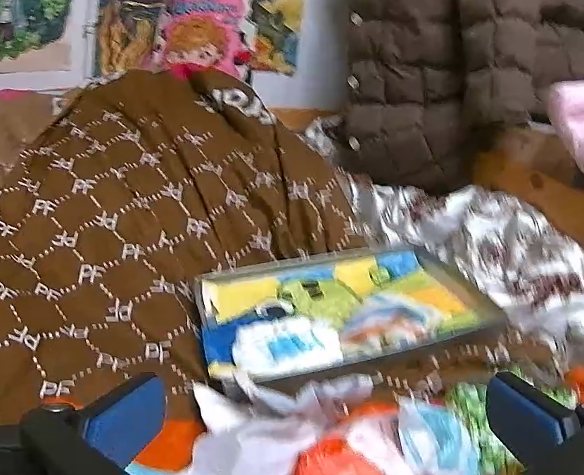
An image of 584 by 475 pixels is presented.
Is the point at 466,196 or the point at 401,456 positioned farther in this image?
the point at 466,196

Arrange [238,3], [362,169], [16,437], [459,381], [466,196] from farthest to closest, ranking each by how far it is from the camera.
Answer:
[238,3] > [362,169] > [466,196] > [459,381] > [16,437]

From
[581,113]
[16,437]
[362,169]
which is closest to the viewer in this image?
[16,437]

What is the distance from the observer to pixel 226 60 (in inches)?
51.73

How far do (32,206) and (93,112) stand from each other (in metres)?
0.292

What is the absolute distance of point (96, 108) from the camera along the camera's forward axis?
94.5cm

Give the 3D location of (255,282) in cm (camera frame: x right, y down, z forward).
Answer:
(-5.5, 6.6, 78.0)

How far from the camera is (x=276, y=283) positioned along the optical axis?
2.557 ft

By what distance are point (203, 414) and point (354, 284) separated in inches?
14.38

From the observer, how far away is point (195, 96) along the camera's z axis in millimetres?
1013

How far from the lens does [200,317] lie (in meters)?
0.666

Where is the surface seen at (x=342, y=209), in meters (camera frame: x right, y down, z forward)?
(0.083, -0.047, 0.869)

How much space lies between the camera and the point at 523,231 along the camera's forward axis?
797 mm

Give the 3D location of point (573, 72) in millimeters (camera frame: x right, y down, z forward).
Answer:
(577, -348, 946)

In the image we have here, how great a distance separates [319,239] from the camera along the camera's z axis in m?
0.835

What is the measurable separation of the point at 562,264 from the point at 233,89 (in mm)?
681

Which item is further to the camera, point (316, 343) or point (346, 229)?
point (346, 229)

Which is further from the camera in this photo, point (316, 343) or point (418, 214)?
point (418, 214)

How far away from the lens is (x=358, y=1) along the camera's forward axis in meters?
1.079

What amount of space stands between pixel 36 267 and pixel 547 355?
0.641 metres

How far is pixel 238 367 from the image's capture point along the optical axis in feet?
1.877

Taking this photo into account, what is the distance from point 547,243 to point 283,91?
2.811ft

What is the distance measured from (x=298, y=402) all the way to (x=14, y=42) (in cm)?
117.2
